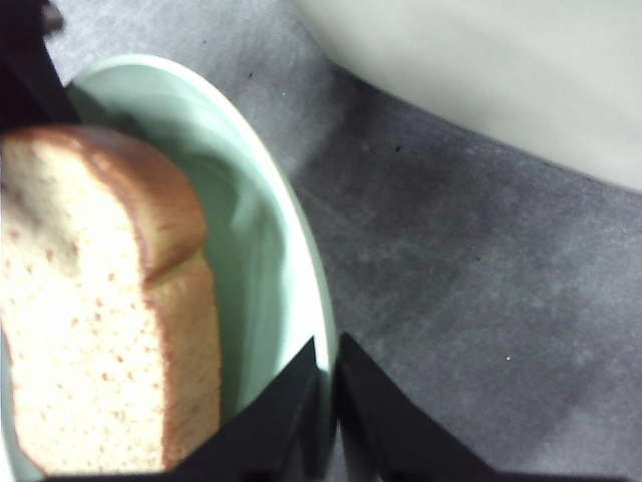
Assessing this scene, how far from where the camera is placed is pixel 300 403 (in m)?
0.085

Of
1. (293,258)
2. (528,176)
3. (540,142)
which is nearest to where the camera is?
(293,258)

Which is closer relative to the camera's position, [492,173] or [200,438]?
[200,438]

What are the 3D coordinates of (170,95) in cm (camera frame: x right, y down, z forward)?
(-4.3, -3.8, 12.2)

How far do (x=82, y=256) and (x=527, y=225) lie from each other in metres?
0.191

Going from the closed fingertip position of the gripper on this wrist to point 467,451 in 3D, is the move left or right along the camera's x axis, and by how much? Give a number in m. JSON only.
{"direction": "right", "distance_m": 0.020}

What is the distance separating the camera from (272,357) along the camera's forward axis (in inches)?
4.85

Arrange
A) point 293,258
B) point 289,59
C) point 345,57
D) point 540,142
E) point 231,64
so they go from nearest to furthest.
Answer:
point 293,258
point 540,142
point 345,57
point 289,59
point 231,64

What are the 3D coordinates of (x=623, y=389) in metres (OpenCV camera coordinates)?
(0.121, 0.061, 0.186)

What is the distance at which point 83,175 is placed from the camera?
0.113 metres

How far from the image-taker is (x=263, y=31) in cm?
35.9

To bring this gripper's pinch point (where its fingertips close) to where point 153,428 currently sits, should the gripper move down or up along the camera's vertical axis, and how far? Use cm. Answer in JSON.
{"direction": "down", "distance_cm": 1.9}

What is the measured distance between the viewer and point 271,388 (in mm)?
91

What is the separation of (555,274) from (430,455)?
0.167 m

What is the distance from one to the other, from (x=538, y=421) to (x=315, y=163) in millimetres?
189

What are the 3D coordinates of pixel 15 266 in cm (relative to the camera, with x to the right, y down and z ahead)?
(-9.7, 0.8, 14.1)

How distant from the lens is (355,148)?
0.930 feet

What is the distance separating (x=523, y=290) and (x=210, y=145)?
159 mm

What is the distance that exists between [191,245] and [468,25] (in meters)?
0.116

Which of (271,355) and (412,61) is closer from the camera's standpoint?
(271,355)

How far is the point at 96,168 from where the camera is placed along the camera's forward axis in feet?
0.362

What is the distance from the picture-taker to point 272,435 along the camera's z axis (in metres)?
0.075

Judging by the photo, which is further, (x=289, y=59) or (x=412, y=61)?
(x=289, y=59)

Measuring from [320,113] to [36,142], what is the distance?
0.685ft

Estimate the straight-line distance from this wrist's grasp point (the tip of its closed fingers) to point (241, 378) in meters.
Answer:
0.032

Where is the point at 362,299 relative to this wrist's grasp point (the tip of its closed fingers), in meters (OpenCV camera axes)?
(0.017, 0.003, 0.122)

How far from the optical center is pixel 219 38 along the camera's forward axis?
0.382 metres
